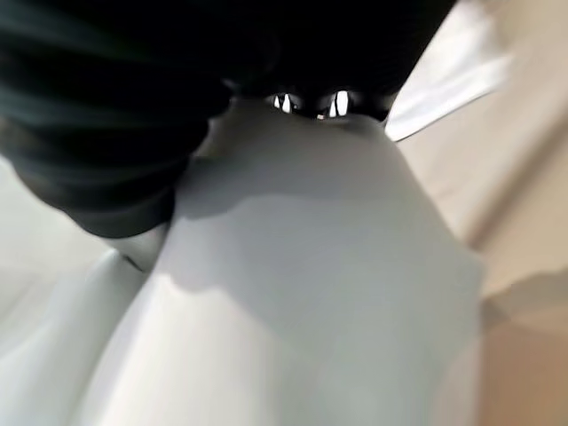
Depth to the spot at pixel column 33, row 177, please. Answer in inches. 2.8 in.
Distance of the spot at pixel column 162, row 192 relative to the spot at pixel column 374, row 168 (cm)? 8.5 cm.
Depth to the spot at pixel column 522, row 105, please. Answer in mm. 246 mm.
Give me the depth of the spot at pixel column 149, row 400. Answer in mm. 85 mm.
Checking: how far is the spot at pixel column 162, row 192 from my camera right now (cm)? 9.0 cm.
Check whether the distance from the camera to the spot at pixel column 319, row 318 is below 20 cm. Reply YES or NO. YES.
